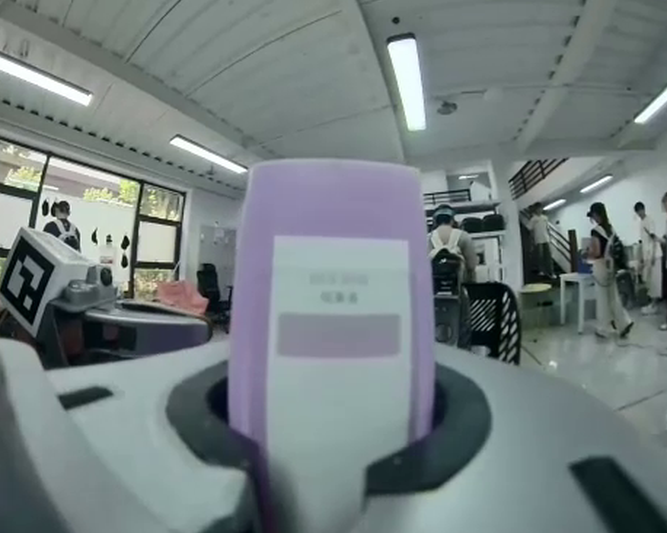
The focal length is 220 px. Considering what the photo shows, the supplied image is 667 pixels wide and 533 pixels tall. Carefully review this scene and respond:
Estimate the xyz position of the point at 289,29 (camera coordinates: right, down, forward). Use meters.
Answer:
(-0.344, -1.750, 1.053)

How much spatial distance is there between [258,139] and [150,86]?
157.4 centimetres

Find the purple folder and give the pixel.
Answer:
(332, 277)

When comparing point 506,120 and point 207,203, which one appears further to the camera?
point 207,203

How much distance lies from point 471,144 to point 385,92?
2.09 m

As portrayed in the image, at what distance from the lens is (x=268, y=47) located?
120.2 centimetres

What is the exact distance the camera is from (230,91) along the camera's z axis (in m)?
1.67

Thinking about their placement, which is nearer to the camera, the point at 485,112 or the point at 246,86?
the point at 246,86

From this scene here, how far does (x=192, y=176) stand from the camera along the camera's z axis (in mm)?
3568

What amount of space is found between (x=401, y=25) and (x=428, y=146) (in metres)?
2.13

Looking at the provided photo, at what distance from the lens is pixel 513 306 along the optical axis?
0.33 metres

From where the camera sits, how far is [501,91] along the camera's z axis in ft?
4.27

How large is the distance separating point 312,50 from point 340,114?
0.95m

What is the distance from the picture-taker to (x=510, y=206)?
2.54 m

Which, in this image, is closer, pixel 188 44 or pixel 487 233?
pixel 188 44

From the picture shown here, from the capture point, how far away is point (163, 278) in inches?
140.68

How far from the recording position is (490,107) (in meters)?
1.85

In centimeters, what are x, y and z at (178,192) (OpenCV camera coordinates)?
(-305.4, -133.3, 360.6)
